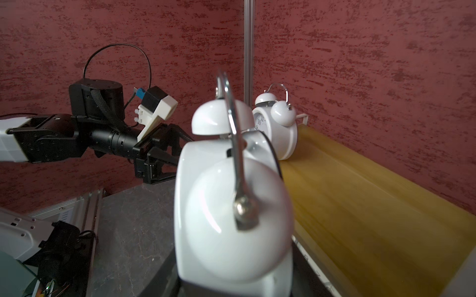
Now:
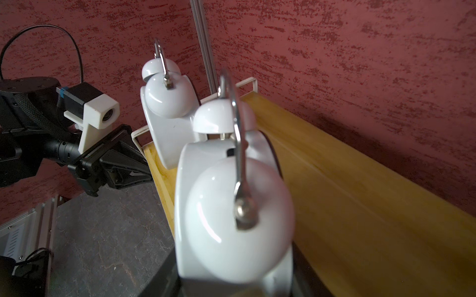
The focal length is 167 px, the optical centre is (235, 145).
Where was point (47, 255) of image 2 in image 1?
[93, 237]
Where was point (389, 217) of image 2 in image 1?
[416, 207]
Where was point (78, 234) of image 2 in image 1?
[120, 224]
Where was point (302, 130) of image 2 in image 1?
[346, 153]
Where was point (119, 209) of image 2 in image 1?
[157, 209]
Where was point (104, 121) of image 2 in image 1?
moved
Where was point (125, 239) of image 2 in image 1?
[162, 235]
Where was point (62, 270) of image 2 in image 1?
[105, 253]
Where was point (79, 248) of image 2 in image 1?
[121, 236]
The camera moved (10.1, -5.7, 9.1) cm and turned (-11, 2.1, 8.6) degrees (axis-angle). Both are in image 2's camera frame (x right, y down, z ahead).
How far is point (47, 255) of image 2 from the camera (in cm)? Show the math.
Match in image 1: (93, 237)
Lens distortion: small, but non-square pixels can throw off triangulation
Depth ≈ 47.8 cm
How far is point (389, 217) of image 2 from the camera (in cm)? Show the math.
Match in image 1: (416, 207)
Lens distortion: small
Corrected for the turn = (416, 207) rotated by (11, -2.1, -8.6) degrees = (402, 146)
Parallax in y = 146 - 217 = -71 px
Pixels from centre = 146 - 145 = 1 px
Depth = (focal length * move down - pixels from centre * move ahead) / parallax = (167 * (-5.7) - 1 * 9.1) / (-71) = (-951.9 - 9.1) / (-71) = -961 / (-71) = 13.5 cm
